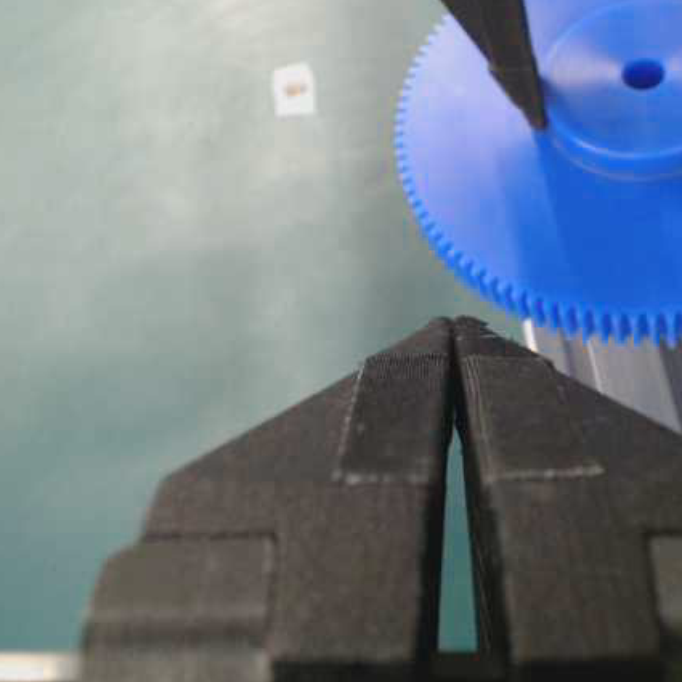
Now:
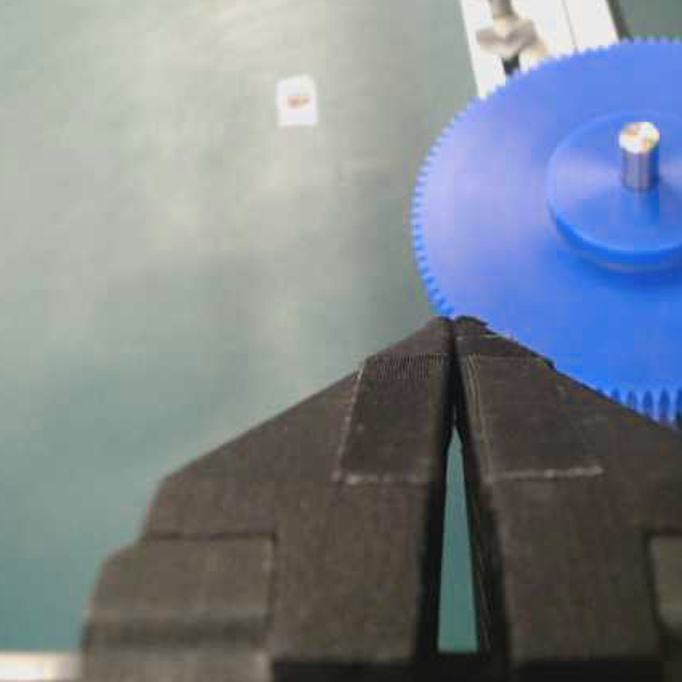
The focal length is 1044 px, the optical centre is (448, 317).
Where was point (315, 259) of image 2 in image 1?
[313, 249]
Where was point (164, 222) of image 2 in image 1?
[161, 212]
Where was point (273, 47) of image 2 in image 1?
[270, 35]
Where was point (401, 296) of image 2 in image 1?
[401, 285]
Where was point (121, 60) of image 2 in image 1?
[116, 49]
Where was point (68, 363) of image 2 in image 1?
[65, 356]
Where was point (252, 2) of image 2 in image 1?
out of view
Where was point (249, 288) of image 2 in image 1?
[247, 278]
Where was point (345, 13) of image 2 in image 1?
[342, 0]
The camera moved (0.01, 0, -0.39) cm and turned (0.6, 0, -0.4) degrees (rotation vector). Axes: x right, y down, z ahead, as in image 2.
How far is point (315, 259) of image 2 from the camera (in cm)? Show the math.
In image 1: (313, 249)
Lens distortion: small
With the camera's turn undone = (313, 249) rotated by (-0.6, 0, 0.4) degrees = (314, 259)
Parallax in x = 314 − 315 = -1 px, too small to triangulate
Depth by eye ≈ 40.9 cm
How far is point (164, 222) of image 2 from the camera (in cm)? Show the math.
In image 1: (161, 212)
Lens distortion: small
With the camera's turn undone = (161, 212) rotated by (-0.6, 0, 0.4) degrees = (162, 221)
Parallax in x = 162 − 164 = -2 px, too small to triangulate
Depth by eye ≈ 43.3 cm
